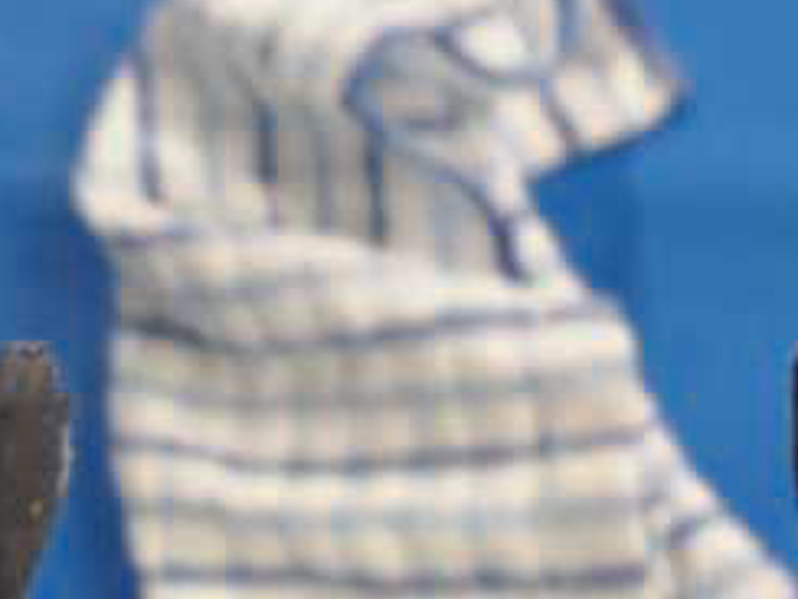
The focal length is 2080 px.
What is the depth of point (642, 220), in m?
0.455
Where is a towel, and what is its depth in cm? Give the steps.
Location: (387, 407)
Opposite edges: (115, 480), (640, 353)
Size in pixels = sqrt((640 - 115)**2 + (480 - 353)**2) = 540 px
Real size ~ 11.0 cm
Distance from the camera = focal length * real size / size in pixels = 2080 * 11.0 / 540 = 42.4 cm
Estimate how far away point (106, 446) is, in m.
0.436
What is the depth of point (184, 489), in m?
0.423
